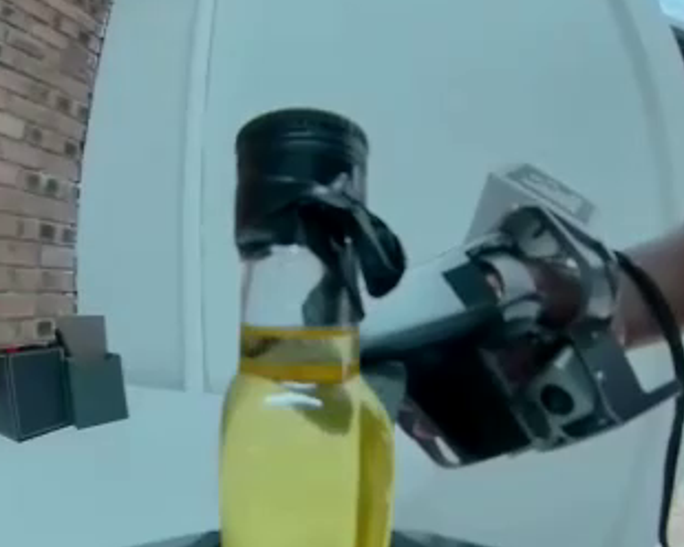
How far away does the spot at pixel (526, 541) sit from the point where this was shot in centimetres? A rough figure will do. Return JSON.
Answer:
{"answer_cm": 19}
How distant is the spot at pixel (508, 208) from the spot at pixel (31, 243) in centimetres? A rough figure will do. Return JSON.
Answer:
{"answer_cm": 89}
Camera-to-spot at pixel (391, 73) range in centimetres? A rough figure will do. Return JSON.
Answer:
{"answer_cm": 64}
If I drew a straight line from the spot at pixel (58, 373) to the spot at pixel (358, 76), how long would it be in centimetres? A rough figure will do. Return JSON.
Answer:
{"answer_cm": 72}
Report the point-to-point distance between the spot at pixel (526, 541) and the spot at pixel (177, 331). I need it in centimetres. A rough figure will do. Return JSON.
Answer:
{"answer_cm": 67}
